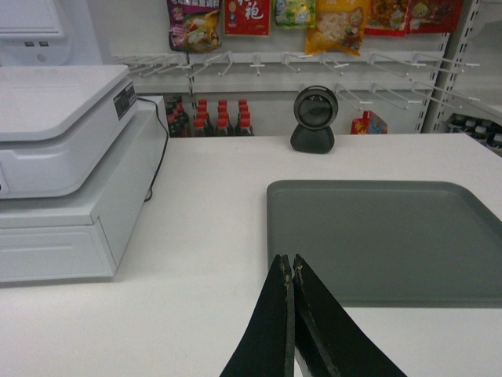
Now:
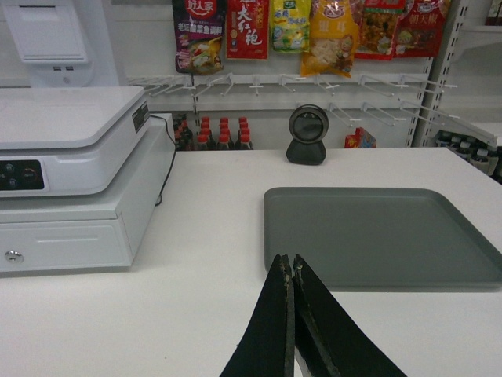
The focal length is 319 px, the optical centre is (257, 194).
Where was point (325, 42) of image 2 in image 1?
[333, 16]
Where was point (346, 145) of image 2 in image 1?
[353, 130]
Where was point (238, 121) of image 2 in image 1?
[238, 104]
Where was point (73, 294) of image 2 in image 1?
[45, 310]
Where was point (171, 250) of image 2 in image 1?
[161, 255]
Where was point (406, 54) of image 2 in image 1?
[421, 29]
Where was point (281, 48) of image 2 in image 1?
[284, 23]
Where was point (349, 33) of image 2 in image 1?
[359, 5]
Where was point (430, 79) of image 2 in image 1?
[445, 57]
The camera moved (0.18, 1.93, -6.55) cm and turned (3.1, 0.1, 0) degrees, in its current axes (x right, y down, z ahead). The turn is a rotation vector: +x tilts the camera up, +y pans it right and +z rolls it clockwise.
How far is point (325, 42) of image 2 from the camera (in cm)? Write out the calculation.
Same point in image 1: (333, 16)
Lens distortion: small
Corrected for the turn = (333, 16) rotated by (-3.1, -0.1, 0) degrees = (330, 38)
Shift in x = 330 − 325 = 5 px, too small to triangulate
Estimated depth ≈ 106.3 cm
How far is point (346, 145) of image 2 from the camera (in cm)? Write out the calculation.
Same point in image 1: (353, 130)
Lens distortion: small
Corrected for the turn = (353, 130) rotated by (-3.1, -0.1, 0) degrees = (352, 148)
Shift in x = 352 − 346 = 6 px, too small to triangulate
Estimated depth ≈ 126.2 cm
